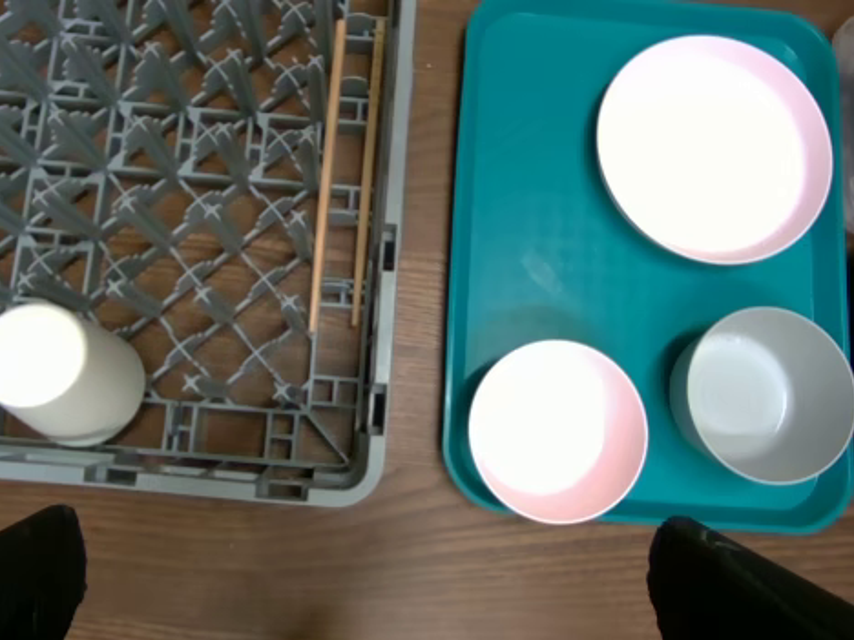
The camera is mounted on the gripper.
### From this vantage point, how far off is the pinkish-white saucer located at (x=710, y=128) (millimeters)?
Roughly 472 millimeters from the viewpoint.

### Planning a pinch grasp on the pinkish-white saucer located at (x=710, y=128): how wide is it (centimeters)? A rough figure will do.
19 centimeters, roughly.

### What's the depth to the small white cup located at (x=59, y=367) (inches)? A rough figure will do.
About 12 inches.

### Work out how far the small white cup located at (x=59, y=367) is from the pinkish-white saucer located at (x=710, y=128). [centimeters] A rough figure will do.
I get 50 centimeters.

